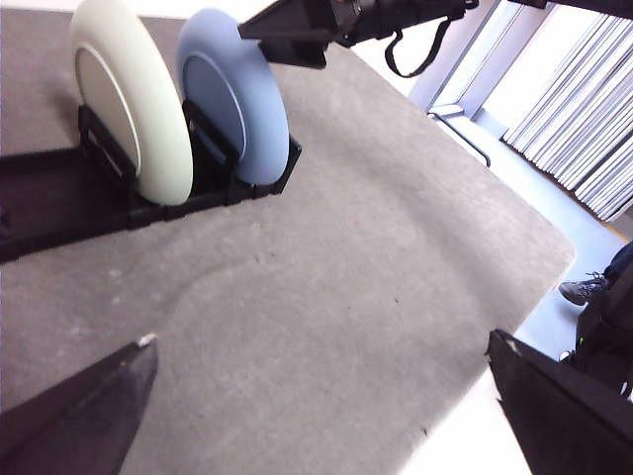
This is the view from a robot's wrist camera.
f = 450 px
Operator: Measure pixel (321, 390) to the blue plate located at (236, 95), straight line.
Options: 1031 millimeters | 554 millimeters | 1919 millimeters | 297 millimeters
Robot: 297 millimeters
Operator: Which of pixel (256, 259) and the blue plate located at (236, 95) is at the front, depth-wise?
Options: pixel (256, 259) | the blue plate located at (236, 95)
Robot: the blue plate located at (236, 95)
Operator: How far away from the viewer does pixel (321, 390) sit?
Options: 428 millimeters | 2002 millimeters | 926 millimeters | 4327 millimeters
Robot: 428 millimeters
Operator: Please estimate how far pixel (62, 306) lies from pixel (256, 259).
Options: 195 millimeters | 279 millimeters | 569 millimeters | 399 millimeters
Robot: 195 millimeters
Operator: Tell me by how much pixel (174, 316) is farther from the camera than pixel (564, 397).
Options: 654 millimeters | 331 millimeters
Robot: 331 millimeters
